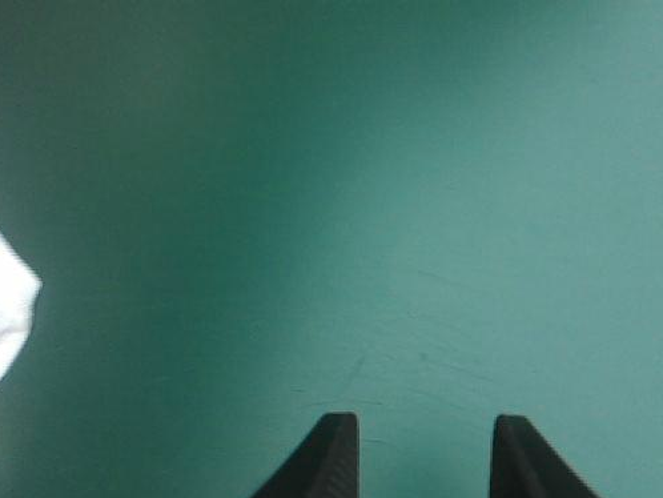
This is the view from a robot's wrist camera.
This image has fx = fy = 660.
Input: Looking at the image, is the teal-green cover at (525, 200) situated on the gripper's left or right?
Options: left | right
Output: right
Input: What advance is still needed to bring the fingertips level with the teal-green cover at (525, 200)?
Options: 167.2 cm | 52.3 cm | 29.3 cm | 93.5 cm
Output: 29.3 cm
